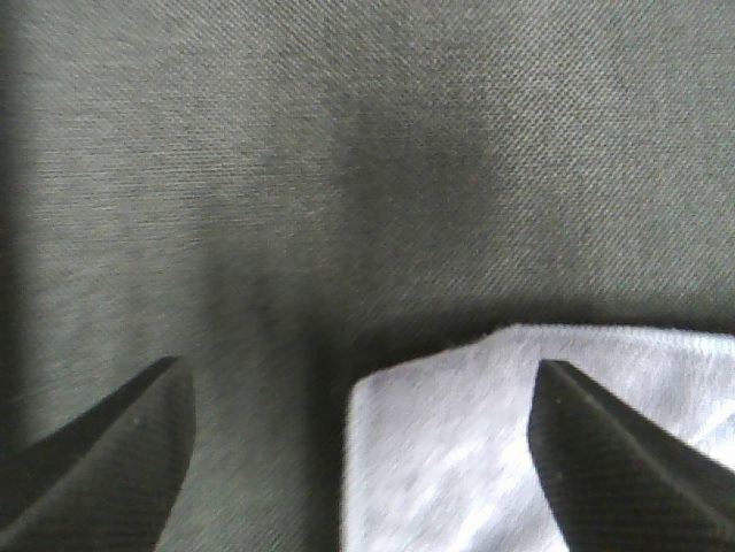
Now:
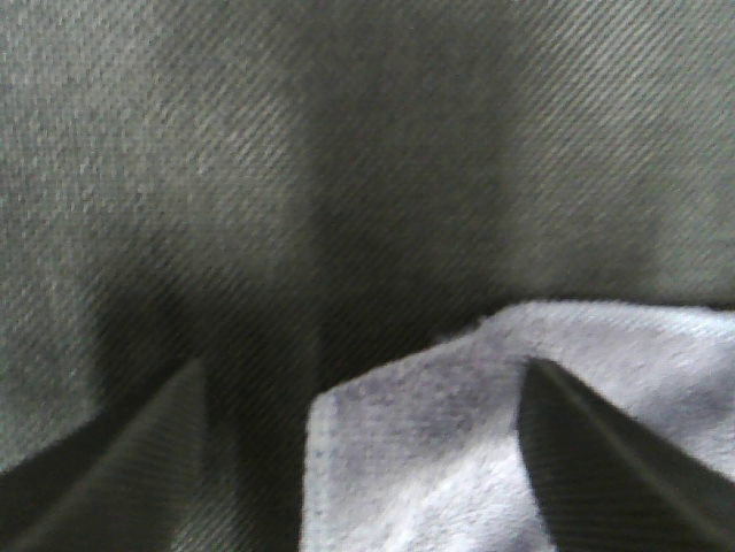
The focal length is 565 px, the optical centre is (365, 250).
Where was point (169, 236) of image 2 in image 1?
[259, 280]
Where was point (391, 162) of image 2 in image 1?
[405, 225]
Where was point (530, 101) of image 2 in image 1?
[496, 182]
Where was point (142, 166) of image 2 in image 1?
[243, 234]
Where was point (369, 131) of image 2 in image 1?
[390, 206]
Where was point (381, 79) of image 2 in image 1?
[396, 172]
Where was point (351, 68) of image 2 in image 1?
[377, 166]
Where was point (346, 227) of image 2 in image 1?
[377, 270]
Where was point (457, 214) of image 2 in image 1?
[453, 259]
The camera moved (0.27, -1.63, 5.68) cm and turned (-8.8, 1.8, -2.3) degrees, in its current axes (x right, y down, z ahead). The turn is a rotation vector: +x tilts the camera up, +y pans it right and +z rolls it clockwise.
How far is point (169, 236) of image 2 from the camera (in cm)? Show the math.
Match in image 1: (259, 280)
Lens distortion: small
Without the rotation = (259, 280) rotated by (8.8, -1.8, 2.3) degrees = (241, 188)
Disparity in x = 241 - 169 = 72 px
Pixels from centre = 241 - 365 = -124 px
Depth = (focal length * move right - pixels from centre * move ahead) / disparity = (565 * 0.27 - (-124) * 5.68) / 72 = (152.55 - (-704.32)) / 72 = 856.87 / 72 = 11.9 cm
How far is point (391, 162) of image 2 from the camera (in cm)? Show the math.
Match in image 1: (405, 225)
Lens distortion: small
Without the rotation = (405, 225) rotated by (8.8, -1.8, 2.3) degrees = (390, 138)
Disparity in y = 138 - 162 = -24 px
Pixels from centre = 138 - 250 = -112 px
Depth = (focal length * move down - pixels from centre * move ahead) / disparity = (565 * (-1.63) - (-112) * 5.68) / (-24) = (-920.95 - (-636.16)) / (-24) = -284.79 / (-24) = 11.9 cm
